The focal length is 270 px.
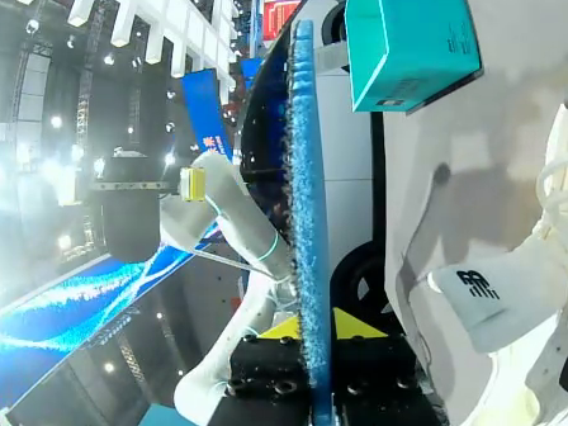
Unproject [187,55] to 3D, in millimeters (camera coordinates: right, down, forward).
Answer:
(-2928, -4439, 6388)

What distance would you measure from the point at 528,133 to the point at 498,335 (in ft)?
0.790

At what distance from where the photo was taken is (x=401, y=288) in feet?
2.407

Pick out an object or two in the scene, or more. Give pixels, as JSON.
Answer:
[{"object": "insole", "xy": [306, 227]}]

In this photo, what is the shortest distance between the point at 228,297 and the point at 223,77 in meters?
5.996

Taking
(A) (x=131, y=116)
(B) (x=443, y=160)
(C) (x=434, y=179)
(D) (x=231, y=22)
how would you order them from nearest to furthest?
(B) (x=443, y=160) → (C) (x=434, y=179) → (A) (x=131, y=116) → (D) (x=231, y=22)

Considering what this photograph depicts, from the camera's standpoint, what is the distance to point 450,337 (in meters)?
0.387

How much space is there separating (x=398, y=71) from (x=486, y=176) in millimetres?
193

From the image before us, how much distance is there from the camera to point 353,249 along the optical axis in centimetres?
267.0

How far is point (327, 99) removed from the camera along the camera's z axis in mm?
2469

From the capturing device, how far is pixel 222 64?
22.294 feet

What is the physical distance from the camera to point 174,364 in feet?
20.018

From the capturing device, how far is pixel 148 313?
5603 mm

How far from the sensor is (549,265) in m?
0.088

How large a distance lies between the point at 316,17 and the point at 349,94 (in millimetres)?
998

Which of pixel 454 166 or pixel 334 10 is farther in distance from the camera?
pixel 334 10

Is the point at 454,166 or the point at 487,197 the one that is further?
the point at 454,166

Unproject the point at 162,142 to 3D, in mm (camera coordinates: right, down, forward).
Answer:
(-3164, -1779, 6284)
